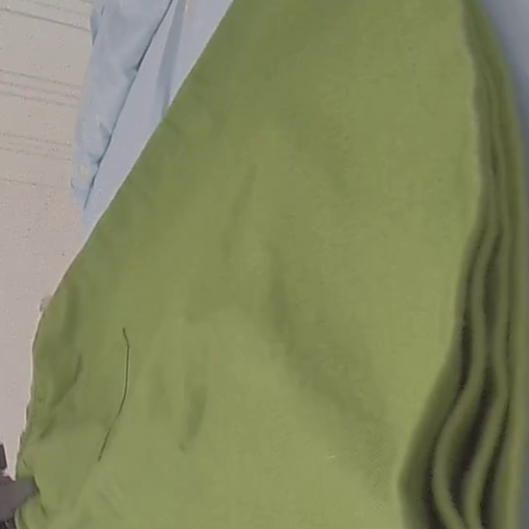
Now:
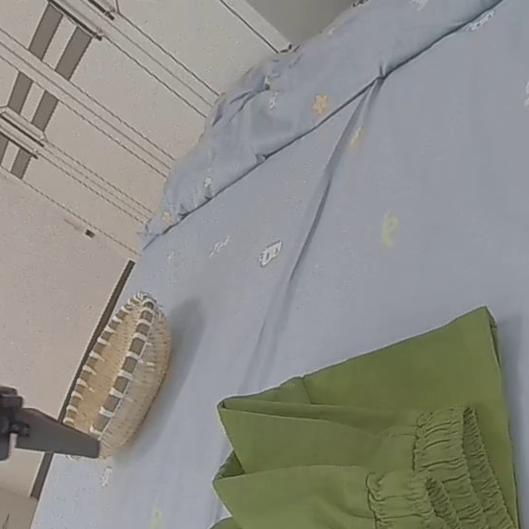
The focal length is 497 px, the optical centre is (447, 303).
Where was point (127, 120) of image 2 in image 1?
[29, 72]
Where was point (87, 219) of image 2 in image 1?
[47, 182]
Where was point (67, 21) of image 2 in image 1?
out of view
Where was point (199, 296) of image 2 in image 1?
hidden
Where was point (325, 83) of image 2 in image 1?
out of view
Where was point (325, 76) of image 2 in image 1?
out of view
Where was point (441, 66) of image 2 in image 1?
out of view
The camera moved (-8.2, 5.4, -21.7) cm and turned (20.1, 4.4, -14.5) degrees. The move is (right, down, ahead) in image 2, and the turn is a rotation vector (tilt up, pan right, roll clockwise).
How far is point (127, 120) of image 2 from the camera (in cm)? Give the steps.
Match in image 1: (29, 72)
Lens distortion: too large to triangulate
Depth by eye ≈ 150.9 cm
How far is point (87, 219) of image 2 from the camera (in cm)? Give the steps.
Match in image 1: (47, 182)
Lens distortion: too large to triangulate
Depth by eye ≈ 200.7 cm
